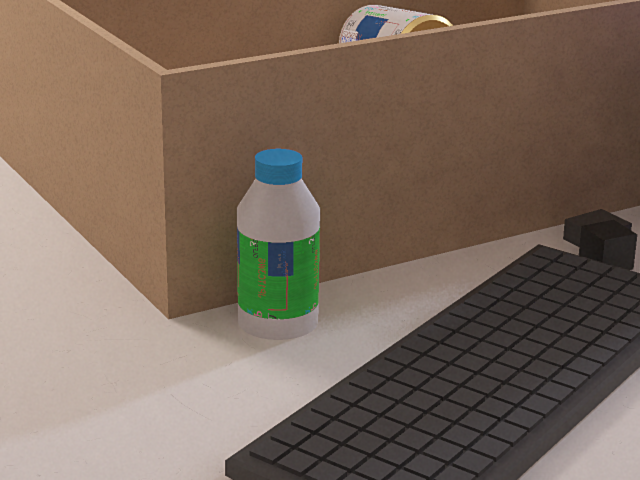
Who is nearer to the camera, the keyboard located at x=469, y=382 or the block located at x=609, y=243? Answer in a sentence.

The nearer one is the keyboard.

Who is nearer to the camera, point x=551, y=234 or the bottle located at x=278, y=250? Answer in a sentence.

The nearer one is the bottle located at x=278, y=250.

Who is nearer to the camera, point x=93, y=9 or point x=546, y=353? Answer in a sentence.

The nearer one is point x=546, y=353.

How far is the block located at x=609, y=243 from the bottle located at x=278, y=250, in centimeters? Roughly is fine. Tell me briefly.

Straight line: 26 cm.

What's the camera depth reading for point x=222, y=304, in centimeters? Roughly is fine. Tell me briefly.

Roughly 99 cm.

